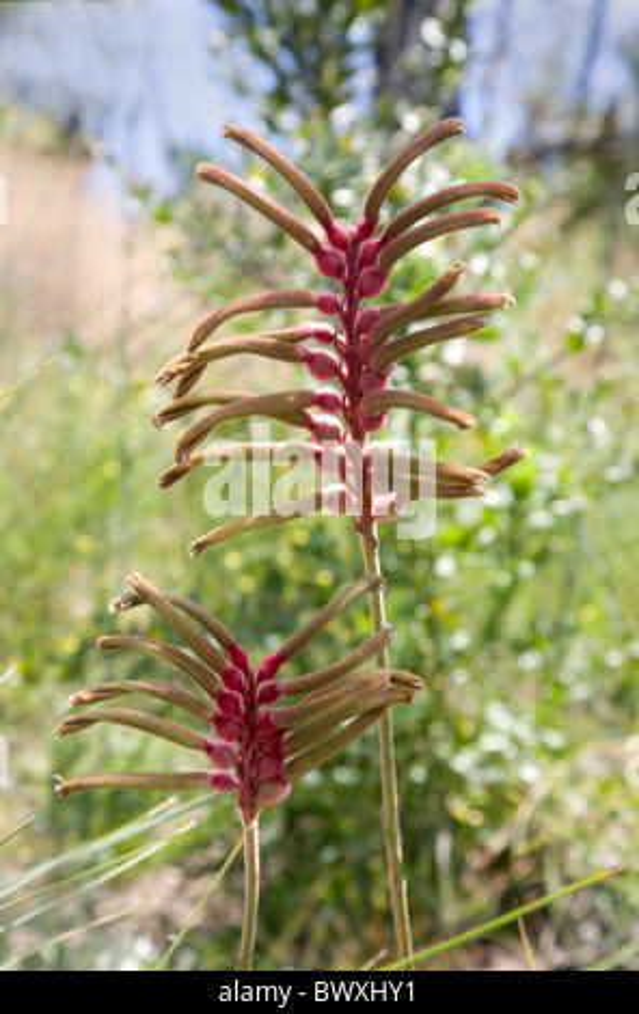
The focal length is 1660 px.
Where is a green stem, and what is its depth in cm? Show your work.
Position in the image: (387, 769)
Opposite edges: (370, 536), (400, 958)
Size in the image = √((400 - 370)² + (958 - 536)²) = 423 px
Physical size ≈ 10.7 cm
Distance from the camera = focal length × physical size / size in the image = 1660 × 10.7 / 423 = 42.0 cm
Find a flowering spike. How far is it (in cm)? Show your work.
Position in the image: (238, 702)
Opposite edges: (57, 728), (419, 684)
Size in the image = √((419 - 57)² + (728 - 684)²) = 365 px
Physical size ≈ 8.8 cm
Distance from the camera = focal length × physical size / size in the image = 1660 × 8.8 / 365 = 40.0 cm
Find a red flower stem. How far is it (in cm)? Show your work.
Position in the image: (378, 594)
Opposite edges: (352, 231), (404, 956)
Size in the image = √((404 - 352)² + (956 - 231)²) = 727 px
Physical size ≈ 18.2 cm
Distance from the camera = focal length × physical size / size in the image = 1660 × 18.2 / 727 = 41.6 cm
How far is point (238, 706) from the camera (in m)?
0.403
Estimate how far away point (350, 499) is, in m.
0.418
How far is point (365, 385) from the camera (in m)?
0.412
